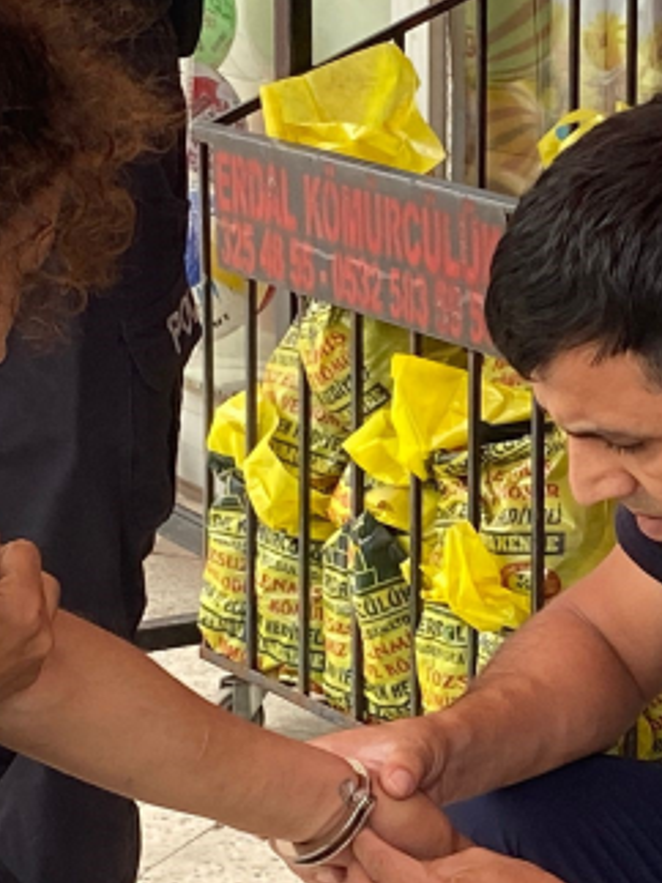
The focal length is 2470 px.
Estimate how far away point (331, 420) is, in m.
3.762
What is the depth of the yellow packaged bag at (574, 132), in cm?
351.0
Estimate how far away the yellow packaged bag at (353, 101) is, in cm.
372.7
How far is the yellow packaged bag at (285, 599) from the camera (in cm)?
390.8
